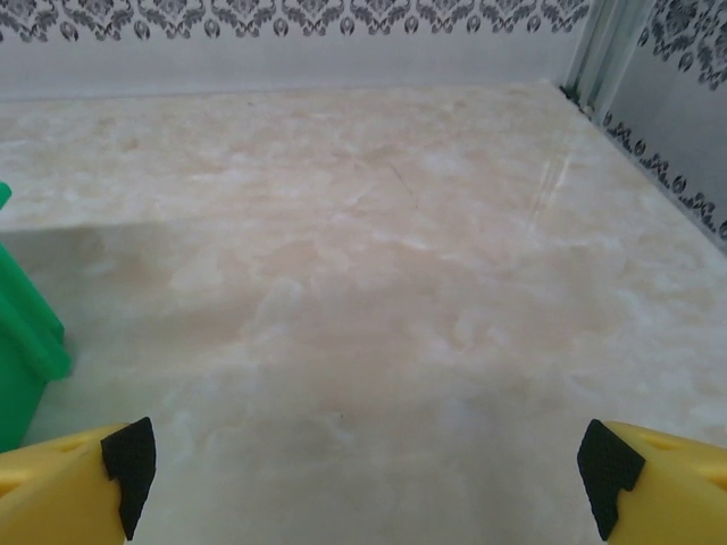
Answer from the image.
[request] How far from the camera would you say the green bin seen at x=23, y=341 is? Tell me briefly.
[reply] Approximately 171 millimetres.
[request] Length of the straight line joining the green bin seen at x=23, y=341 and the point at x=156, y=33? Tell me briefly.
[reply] Looks like 307 millimetres.
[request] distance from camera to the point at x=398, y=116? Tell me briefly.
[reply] Roughly 373 millimetres from the viewpoint.
